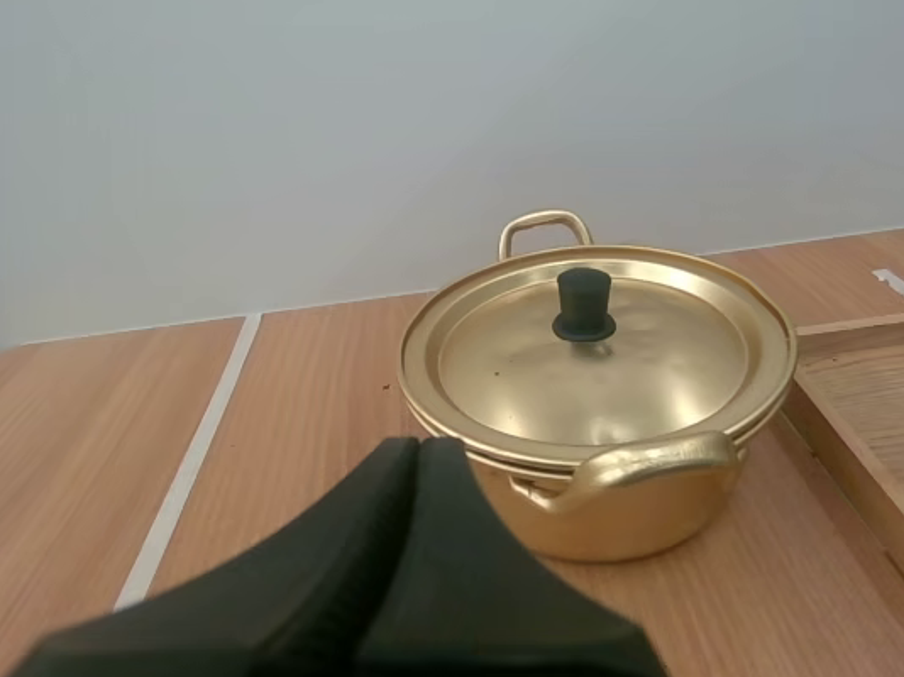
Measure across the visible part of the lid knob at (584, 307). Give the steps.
Actual size ≈ 3.1 cm
Endpoints: (584, 268), (584, 341)
Size in the image = 341 − 268 = 73 px
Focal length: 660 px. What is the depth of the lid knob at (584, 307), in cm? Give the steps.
Depth = focal length × actual size ÷ size in the image = 660 × 3.1 ÷ 73 = 28.0 cm
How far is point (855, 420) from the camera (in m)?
0.316
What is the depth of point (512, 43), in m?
0.421
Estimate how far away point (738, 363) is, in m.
0.264
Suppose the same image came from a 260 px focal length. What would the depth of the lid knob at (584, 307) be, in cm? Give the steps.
Depth = focal length × actual size ÷ size in the image = 260 × 3.1 ÷ 73 = 11.0 cm
